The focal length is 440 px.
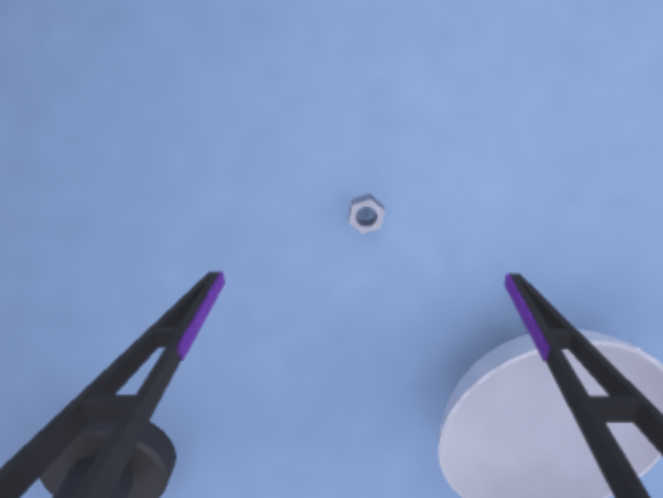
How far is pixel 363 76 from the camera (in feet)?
0.744

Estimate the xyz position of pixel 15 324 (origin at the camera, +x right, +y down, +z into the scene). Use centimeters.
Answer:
(-20.0, 4.7, 30.4)

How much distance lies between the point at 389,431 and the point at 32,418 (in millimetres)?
260

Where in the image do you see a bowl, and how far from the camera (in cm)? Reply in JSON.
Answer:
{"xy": [536, 433], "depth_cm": 33.5}

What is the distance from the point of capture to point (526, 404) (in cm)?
32.6

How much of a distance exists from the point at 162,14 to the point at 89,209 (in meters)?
0.118

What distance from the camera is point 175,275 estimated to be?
0.285 metres

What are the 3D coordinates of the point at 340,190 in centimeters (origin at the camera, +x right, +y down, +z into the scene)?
(0.6, -3.5, 25.6)

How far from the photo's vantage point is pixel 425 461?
36.0 cm

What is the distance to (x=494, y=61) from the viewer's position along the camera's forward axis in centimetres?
22.1

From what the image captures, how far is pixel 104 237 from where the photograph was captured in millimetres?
274

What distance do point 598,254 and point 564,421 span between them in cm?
14.3

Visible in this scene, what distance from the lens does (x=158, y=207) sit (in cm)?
26.4

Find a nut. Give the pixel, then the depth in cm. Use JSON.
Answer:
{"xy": [370, 222], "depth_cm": 25.9}

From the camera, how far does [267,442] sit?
35.1cm
